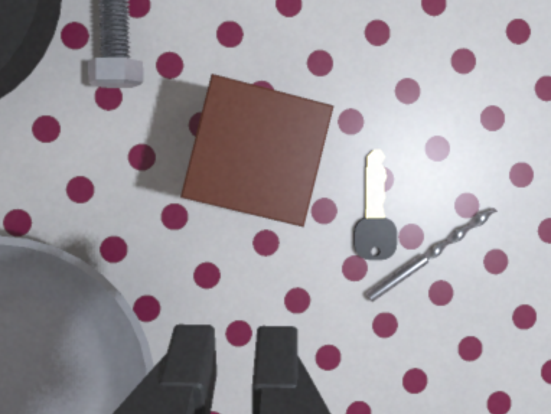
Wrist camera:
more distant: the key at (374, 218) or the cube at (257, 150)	the key
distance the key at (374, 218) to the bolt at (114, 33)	0.13 m
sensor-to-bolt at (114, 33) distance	0.21 m
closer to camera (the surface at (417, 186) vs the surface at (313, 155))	the surface at (313, 155)
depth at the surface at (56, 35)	0.22 m
